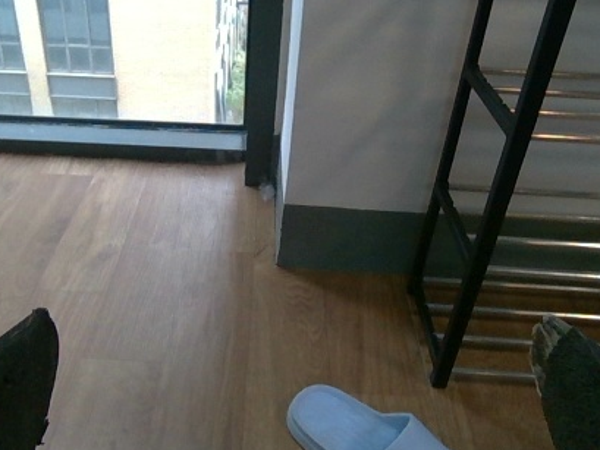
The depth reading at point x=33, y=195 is 1.054m.
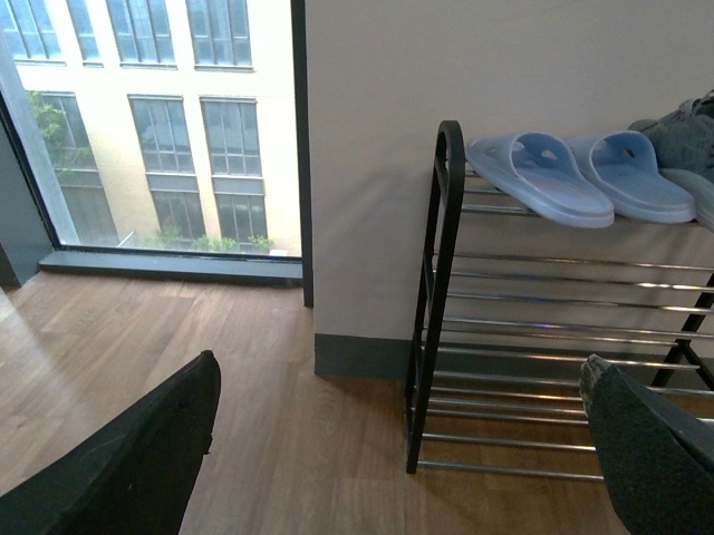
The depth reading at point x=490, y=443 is 0.785m.
